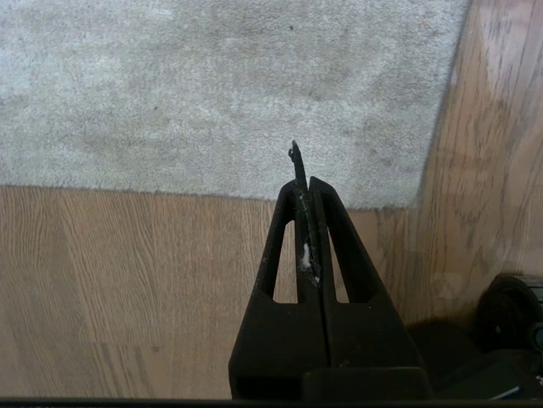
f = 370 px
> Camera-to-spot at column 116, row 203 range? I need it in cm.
roughly 50 centimetres
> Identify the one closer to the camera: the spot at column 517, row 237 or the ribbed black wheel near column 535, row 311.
the ribbed black wheel near column 535, row 311
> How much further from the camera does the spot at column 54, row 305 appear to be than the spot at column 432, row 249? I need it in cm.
roughly 8 centimetres
